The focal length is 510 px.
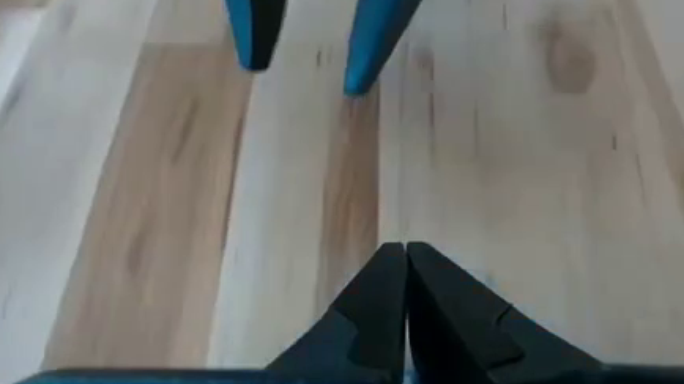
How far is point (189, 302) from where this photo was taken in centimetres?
14.3

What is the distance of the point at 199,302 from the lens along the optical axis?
0.14m

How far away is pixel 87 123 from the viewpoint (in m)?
0.17

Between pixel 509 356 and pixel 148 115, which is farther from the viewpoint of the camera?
pixel 148 115

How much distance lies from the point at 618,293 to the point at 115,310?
137 mm

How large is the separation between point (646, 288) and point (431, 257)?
77 mm

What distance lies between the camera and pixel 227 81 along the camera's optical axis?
0.588 ft

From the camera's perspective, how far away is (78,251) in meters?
0.15

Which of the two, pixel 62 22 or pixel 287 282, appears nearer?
pixel 287 282

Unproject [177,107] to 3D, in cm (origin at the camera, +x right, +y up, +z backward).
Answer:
(-5.6, 2.9, -17.5)

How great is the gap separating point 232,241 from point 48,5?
13.4 cm

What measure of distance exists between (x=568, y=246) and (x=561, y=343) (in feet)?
0.28

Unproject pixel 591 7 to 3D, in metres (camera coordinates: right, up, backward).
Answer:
(0.093, 0.069, -0.184)

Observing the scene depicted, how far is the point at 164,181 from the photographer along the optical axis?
162 mm

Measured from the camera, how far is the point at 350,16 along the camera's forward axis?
0.19 meters

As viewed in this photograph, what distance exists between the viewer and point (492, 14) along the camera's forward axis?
0.19m

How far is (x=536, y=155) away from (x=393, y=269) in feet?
0.29

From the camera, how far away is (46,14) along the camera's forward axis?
202mm

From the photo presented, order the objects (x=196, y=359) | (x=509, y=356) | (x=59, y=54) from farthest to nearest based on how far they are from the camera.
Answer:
(x=59, y=54) → (x=196, y=359) → (x=509, y=356)

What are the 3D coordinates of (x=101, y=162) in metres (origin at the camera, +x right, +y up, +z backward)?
(-0.077, 0.009, -0.167)

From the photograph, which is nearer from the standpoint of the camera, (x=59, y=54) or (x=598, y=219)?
(x=598, y=219)

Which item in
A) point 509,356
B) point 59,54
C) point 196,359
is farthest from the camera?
point 59,54

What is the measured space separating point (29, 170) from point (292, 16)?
10.4 cm
